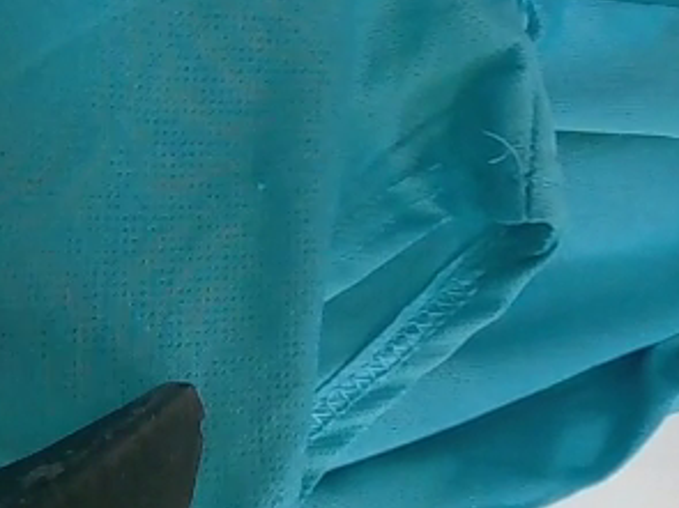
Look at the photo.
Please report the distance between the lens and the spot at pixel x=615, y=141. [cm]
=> 24 centimeters
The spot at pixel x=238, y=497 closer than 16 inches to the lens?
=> yes
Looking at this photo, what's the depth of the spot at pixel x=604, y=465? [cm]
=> 25 centimeters
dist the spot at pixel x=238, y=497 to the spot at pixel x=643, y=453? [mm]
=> 184 millimeters
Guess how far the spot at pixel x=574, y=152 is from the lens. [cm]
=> 24 centimeters
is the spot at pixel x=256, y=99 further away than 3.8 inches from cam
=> yes
